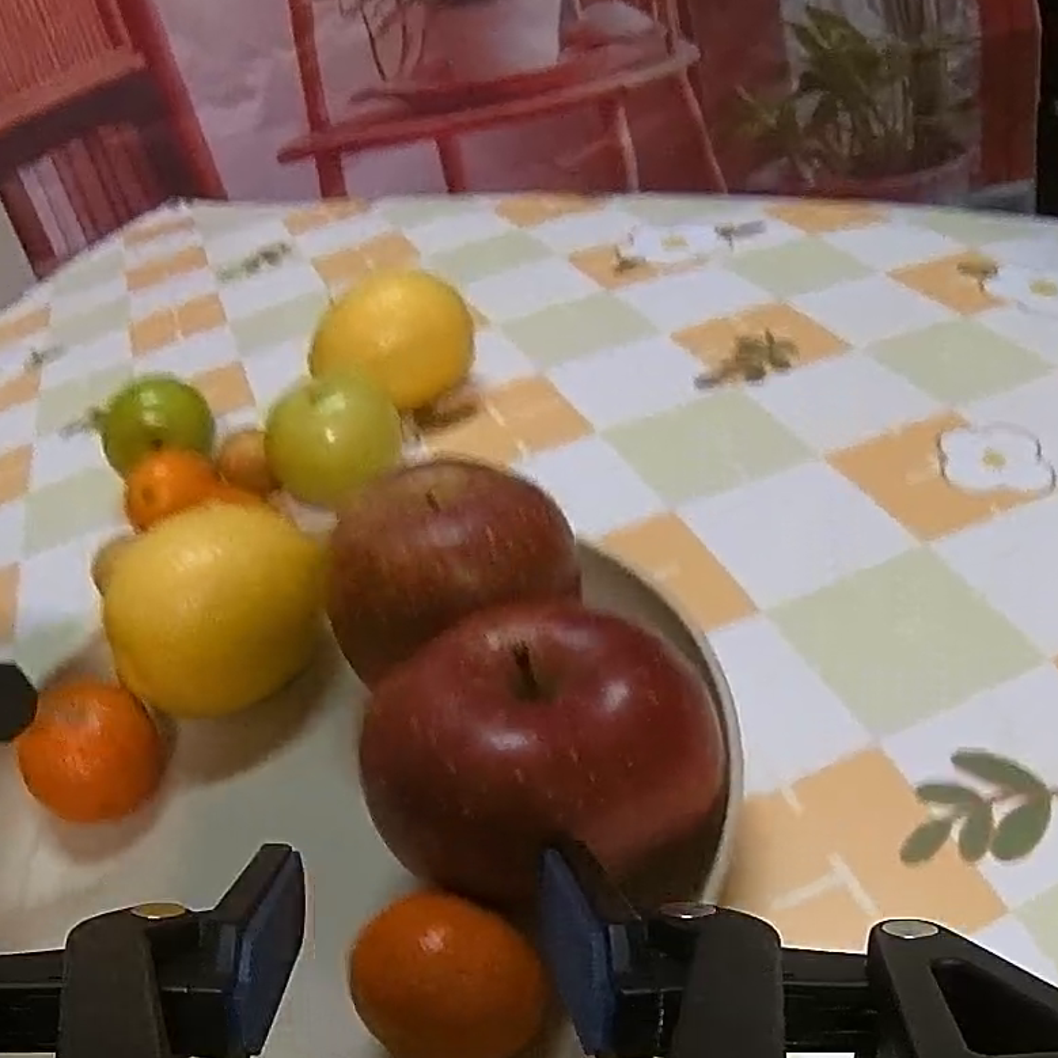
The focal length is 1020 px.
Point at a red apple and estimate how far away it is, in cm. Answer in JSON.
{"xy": [538, 723], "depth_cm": 17.2}
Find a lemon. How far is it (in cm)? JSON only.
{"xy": [395, 325], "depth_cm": 35.6}
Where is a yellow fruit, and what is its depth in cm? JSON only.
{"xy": [213, 600], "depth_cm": 24.9}
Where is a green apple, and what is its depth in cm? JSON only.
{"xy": [334, 435], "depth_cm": 32.7}
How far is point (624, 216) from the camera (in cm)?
50.1
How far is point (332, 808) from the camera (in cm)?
24.4
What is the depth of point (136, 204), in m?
0.915
